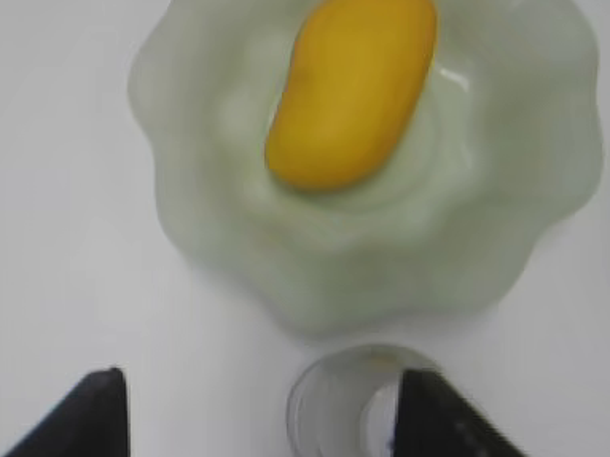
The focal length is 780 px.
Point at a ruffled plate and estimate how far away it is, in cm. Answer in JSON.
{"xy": [537, 207], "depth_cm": 33.5}
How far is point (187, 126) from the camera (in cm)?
36.2
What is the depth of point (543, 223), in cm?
33.1
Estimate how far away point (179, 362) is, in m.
0.37
